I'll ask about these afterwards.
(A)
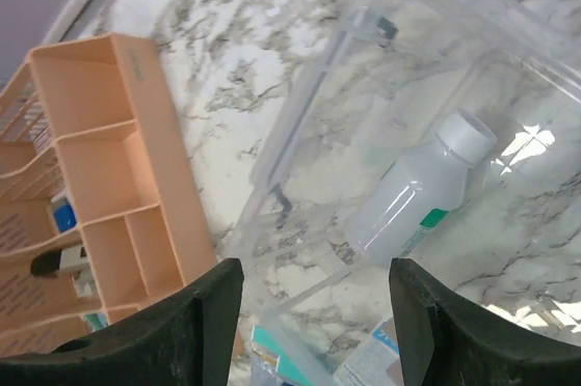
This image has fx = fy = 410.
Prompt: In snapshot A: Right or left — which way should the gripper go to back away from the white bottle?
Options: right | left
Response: left

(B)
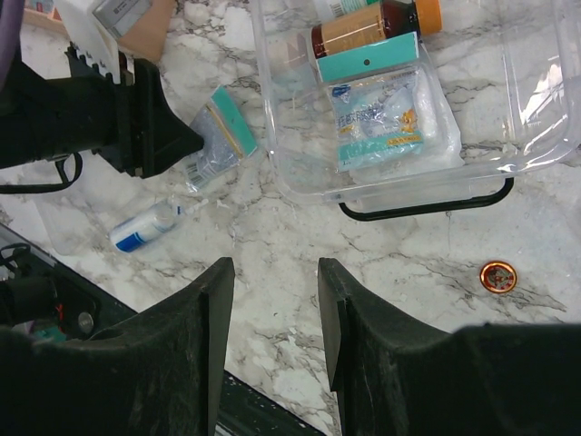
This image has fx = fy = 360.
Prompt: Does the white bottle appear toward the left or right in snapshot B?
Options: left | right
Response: left

